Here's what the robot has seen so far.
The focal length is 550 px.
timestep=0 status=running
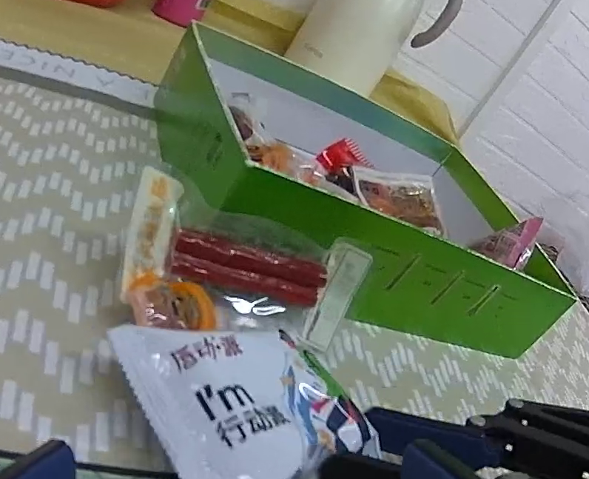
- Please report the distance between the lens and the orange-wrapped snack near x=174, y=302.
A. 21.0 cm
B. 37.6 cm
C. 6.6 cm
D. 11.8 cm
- A
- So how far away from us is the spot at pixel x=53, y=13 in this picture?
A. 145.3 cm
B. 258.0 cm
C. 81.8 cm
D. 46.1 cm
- D
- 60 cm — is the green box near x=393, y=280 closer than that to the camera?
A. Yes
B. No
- A
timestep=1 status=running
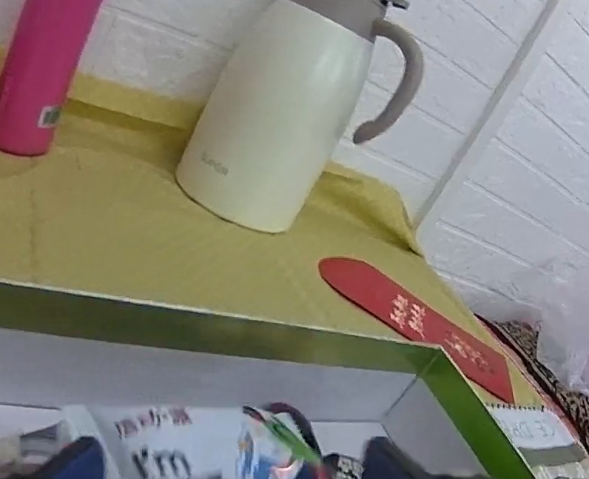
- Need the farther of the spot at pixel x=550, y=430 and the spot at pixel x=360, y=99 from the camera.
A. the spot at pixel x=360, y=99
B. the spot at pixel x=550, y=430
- A
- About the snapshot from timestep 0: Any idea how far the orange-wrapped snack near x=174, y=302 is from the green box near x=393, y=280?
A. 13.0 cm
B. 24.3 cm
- A
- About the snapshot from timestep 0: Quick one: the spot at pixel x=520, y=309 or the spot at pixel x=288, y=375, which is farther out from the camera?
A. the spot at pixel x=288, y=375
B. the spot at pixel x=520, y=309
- B
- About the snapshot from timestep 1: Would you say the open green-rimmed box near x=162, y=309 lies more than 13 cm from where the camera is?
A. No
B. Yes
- B
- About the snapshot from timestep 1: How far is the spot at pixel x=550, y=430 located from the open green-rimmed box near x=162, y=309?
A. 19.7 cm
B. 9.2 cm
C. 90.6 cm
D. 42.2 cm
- D
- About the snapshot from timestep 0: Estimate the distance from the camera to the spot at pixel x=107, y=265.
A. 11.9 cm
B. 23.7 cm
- B
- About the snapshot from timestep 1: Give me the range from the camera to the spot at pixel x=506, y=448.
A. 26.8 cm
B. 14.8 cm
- A
